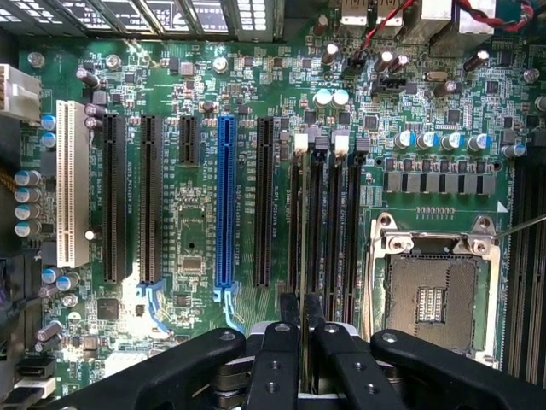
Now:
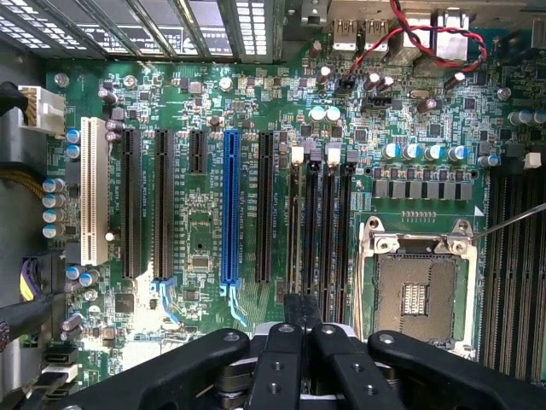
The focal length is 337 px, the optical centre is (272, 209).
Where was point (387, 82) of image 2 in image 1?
[402, 61]
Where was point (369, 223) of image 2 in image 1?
[381, 220]
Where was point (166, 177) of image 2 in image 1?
[154, 168]
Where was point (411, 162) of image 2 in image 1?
[427, 152]
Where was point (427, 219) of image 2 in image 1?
[445, 216]
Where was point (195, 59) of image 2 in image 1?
[186, 36]
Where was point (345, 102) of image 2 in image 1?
[354, 86]
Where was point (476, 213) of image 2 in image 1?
[499, 209]
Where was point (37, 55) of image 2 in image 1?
[8, 31]
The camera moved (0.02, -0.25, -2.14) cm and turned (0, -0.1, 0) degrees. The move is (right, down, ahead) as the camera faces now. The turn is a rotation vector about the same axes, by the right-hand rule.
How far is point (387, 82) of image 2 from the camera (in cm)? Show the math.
Match in image 1: (402, 61)
Lens distortion: small
Corrected for the turn = (402, 61) rotated by (0, 0.1, 0) degrees = (403, 61)
Shift in y = 61 - 82 = -21 px
Pixels from centre = 61 - 209 = -148 px
Depth = (focal length * move down - pixels from centre * move ahead) / shift = (337 * (-0.25) - (-148) * (-2.14)) / (-21) = (-84.25 - 316.72) / (-21) = -400.97 / (-21) = 19.1 cm
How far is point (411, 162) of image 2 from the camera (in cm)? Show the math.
Match in image 1: (427, 152)
Lens distortion: small
Corrected for the turn = (427, 152) rotated by (0, 0.1, 0) degrees = (428, 152)
Shift in x = 428 - 411 = 17 px
Pixels from centre = 428 - 272 = 156 px
Depth = (focal length * move right - pixels from centre * move ahead) / shift = (337 * 0.02 - 156 * (-2.14)) / 17 = (6.74 - (-333.84)) / 17 = 340.58 / 17 = 20.0 cm
